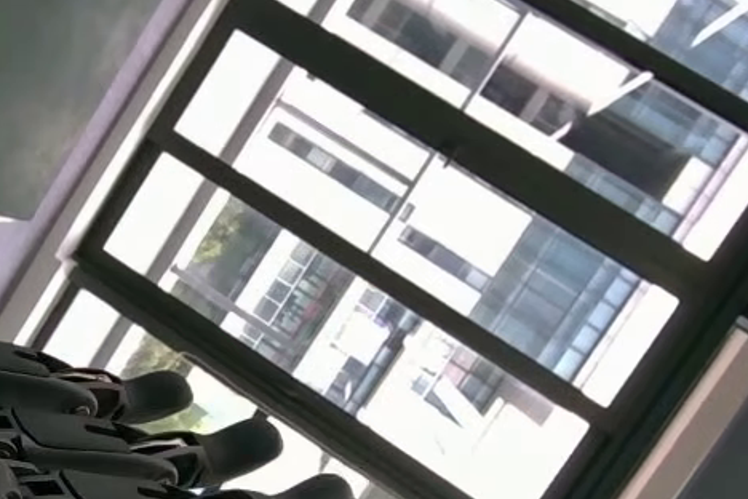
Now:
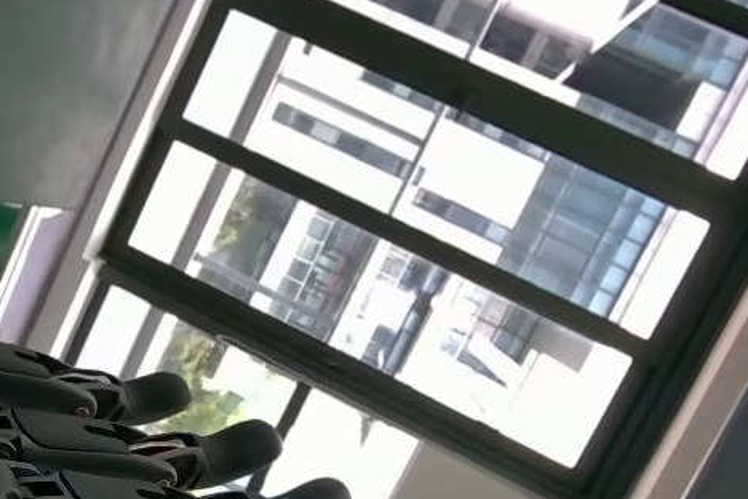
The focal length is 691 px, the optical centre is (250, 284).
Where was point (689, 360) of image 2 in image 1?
[645, 433]
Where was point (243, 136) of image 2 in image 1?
[233, 156]
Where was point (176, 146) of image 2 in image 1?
[164, 157]
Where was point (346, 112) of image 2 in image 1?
[340, 144]
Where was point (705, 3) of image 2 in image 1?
[698, 86]
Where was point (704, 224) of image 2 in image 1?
[673, 300]
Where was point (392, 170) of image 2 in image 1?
[382, 203]
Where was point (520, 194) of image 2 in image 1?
[505, 243]
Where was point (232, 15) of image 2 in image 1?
[236, 35]
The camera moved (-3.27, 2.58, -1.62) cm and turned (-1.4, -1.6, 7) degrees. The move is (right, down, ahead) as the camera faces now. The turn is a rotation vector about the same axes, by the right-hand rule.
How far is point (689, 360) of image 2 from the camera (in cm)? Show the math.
Same point in image 1: (645, 433)
Lens distortion: small
With the camera's turn undone = (645, 433) rotated by (1.4, 1.6, -7) degrees = (684, 367)
Parallax in y = 367 − 360 = 7 px, too small to triangulate
Depth by eye ≈ 246.9 cm
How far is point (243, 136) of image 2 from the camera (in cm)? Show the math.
Same point in image 1: (233, 156)
Lens distortion: small
With the camera's turn undone = (233, 156) rotated by (1.4, 1.6, -7) degrees = (236, 140)
Parallax in x = 236 − 243 = -7 px, too small to triangulate
Depth by eye ≈ 285.2 cm
